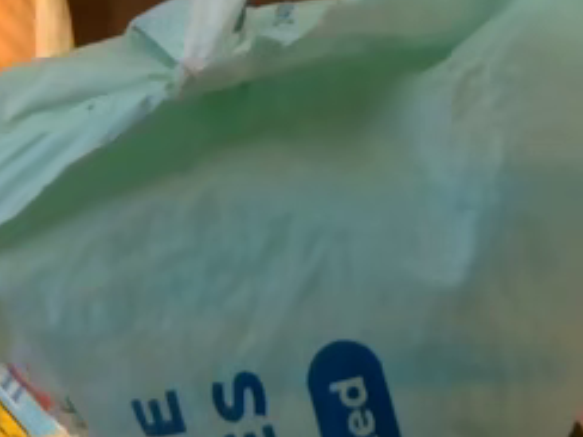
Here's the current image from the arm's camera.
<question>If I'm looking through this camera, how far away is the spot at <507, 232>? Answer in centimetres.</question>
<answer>6.6 cm</answer>
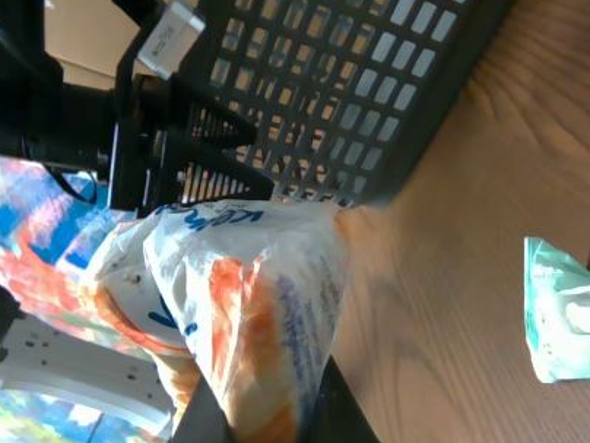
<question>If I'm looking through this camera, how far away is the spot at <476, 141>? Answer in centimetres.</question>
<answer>43.8 cm</answer>
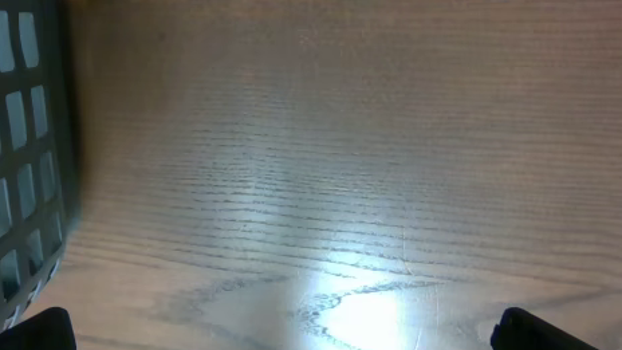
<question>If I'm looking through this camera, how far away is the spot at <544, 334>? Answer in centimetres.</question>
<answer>8.1 cm</answer>
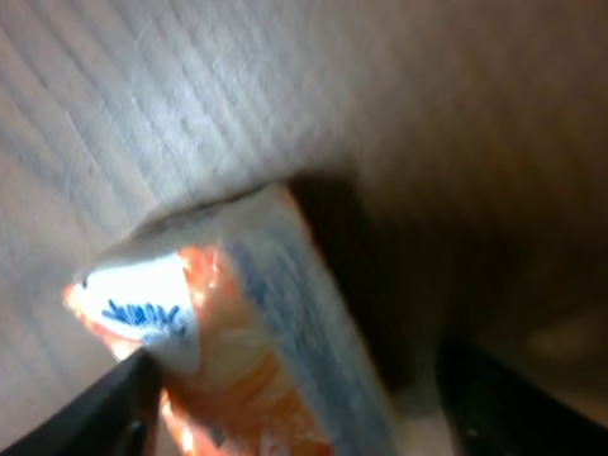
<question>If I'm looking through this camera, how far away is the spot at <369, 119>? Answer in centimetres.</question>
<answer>7.9 cm</answer>
